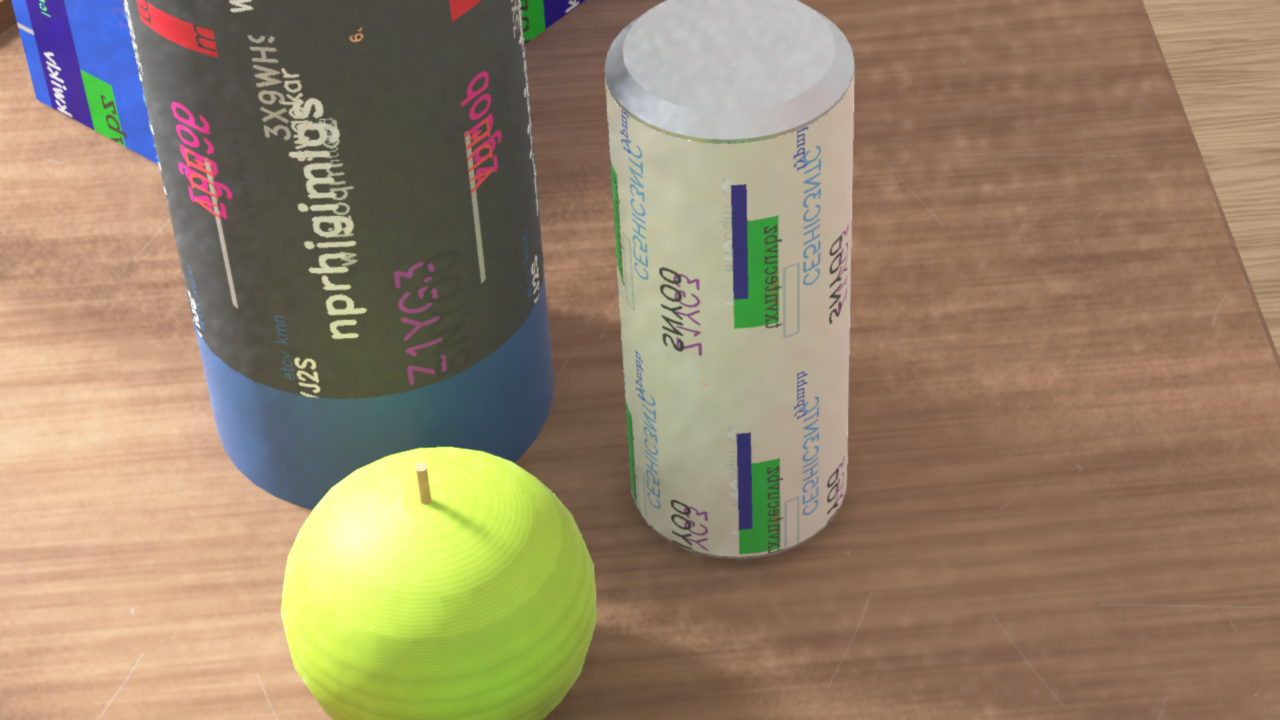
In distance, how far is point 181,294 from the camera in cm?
69.0

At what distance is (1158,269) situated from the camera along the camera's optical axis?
68.1 centimetres

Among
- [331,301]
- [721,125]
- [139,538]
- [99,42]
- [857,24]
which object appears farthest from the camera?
[857,24]

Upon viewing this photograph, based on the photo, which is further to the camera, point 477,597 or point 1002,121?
point 1002,121

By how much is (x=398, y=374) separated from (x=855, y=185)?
0.17m

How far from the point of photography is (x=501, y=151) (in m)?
0.58

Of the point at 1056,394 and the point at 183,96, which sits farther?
the point at 1056,394

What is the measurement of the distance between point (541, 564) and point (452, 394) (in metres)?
0.08

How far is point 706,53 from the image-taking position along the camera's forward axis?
0.53 meters

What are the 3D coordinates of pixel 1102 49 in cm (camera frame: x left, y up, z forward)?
(-13.8, 9.3, 75.5)

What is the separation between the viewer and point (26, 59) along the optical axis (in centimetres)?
74.8

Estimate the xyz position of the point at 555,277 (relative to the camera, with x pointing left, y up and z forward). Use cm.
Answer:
(2.3, 2.2, 68.9)

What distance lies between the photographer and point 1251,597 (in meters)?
0.59

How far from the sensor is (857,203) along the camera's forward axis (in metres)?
0.71

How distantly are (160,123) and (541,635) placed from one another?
145 mm

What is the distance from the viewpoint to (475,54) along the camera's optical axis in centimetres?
55.3

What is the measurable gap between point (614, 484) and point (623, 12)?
0.20 meters

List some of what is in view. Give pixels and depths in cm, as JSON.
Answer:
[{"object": "can", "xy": [734, 268], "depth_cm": 54.2}]
